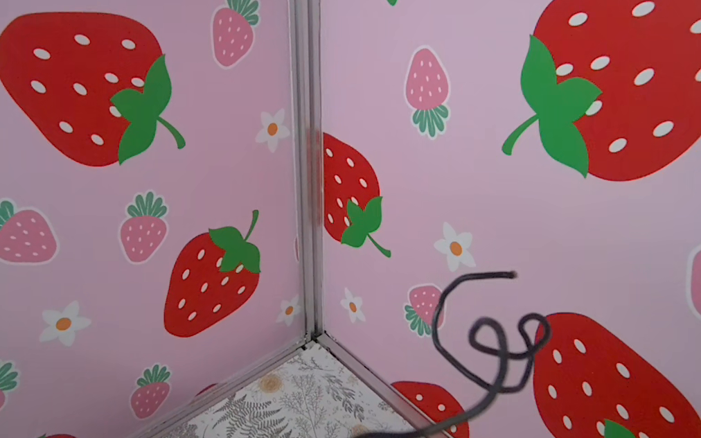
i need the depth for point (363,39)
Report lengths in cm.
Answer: 63.4cm
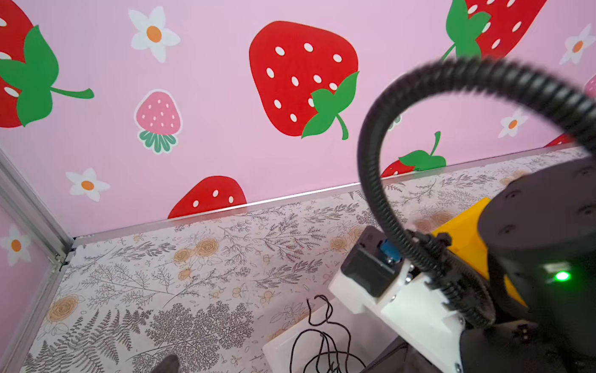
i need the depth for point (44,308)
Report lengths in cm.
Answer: 41.0cm
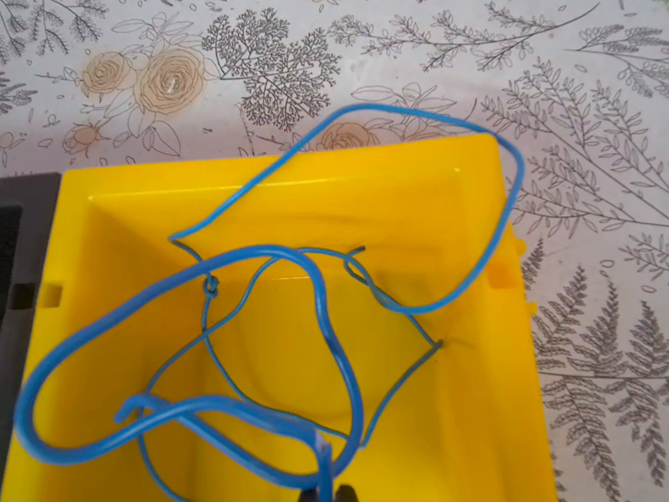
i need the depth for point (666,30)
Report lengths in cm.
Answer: 19.8cm
